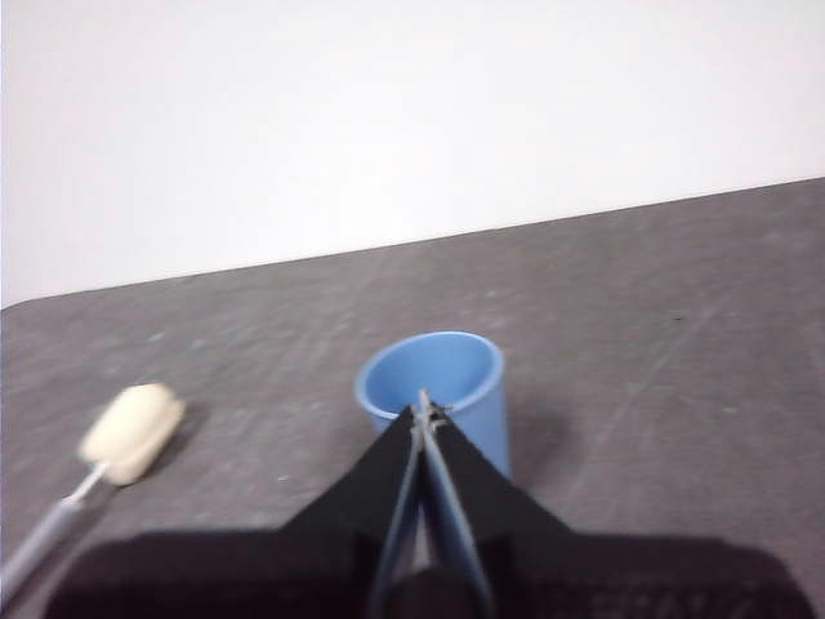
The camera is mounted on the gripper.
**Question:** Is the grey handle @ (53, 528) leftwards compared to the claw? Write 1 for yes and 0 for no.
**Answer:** 1

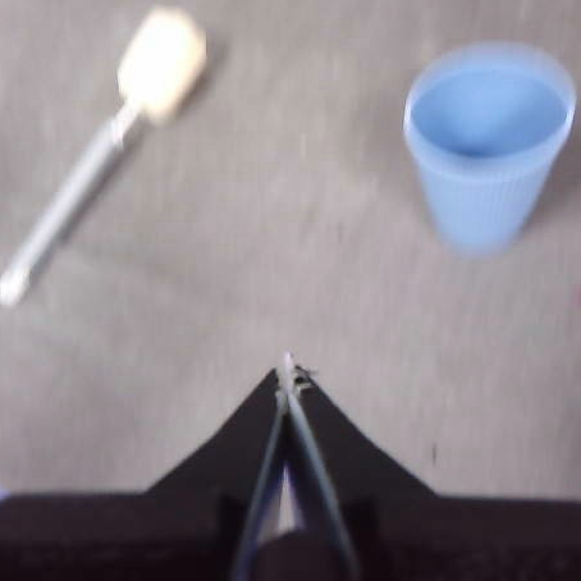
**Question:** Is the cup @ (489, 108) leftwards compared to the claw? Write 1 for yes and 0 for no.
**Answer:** 0

